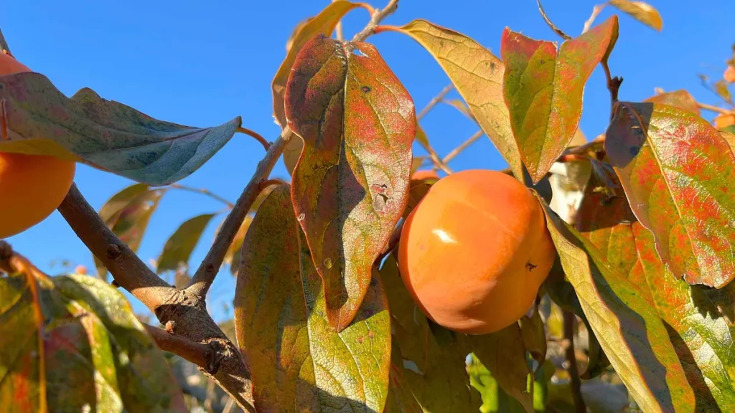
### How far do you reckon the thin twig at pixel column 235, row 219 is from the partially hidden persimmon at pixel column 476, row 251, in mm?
approximately 116mm

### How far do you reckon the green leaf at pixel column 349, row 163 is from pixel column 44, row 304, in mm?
approximately 132mm

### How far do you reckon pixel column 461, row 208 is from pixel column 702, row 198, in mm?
approximately 115mm

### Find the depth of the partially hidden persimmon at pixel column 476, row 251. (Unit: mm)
approximately 395mm

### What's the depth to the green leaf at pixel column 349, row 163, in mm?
approximately 370mm

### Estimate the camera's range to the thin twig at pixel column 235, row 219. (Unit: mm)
approximately 422mm

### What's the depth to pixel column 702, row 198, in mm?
approximately 413mm

